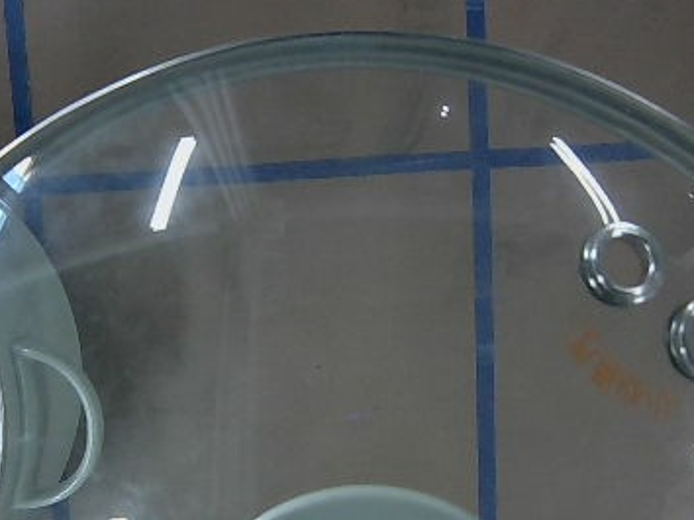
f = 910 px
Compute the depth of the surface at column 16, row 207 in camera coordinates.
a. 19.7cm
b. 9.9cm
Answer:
a
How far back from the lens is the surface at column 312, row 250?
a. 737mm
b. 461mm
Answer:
b
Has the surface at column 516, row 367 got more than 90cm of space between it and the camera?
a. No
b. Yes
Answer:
a
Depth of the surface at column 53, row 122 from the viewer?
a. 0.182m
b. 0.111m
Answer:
a
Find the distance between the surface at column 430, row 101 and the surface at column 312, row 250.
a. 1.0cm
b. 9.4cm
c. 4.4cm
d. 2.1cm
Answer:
b
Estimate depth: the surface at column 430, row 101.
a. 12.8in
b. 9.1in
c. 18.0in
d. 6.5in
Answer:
c
